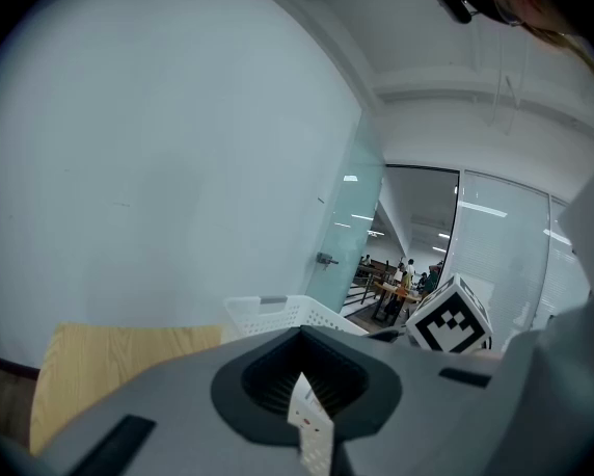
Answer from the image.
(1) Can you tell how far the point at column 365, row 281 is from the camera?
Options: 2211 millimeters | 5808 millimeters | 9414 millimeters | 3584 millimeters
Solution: 3584 millimeters
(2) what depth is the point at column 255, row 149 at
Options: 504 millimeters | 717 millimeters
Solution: 717 millimeters
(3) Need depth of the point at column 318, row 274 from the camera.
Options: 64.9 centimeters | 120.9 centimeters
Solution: 120.9 centimeters
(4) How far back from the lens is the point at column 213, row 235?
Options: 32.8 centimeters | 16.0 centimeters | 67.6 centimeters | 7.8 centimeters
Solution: 67.6 centimeters
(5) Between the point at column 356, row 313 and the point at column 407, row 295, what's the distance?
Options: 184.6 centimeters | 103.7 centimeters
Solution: 103.7 centimeters
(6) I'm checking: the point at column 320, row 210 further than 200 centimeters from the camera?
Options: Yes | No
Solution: No
